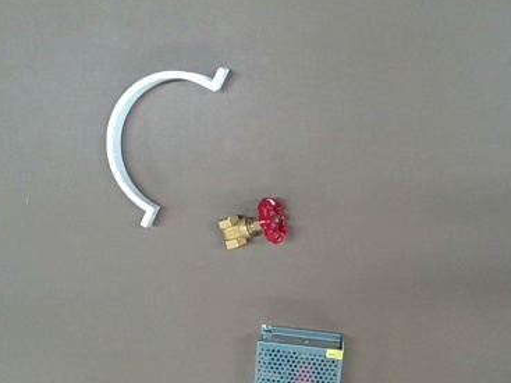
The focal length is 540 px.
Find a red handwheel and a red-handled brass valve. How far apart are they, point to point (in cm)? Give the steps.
Red handwheel: at (272, 217), depth ≈ 58.6 cm
Red-handled brass valve: at (238, 227), depth ≈ 60.8 cm
Difference in the image plane ≈ 3.9 cm
Depth difference = 60.8 − 58.6 = 2.2 cm
Distance = √(difference in the image plane² + depth difference²) = √(3.9² + 2.2²) = 4.5 cm
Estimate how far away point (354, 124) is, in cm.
59.8
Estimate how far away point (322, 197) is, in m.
0.617
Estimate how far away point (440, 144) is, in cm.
59.4
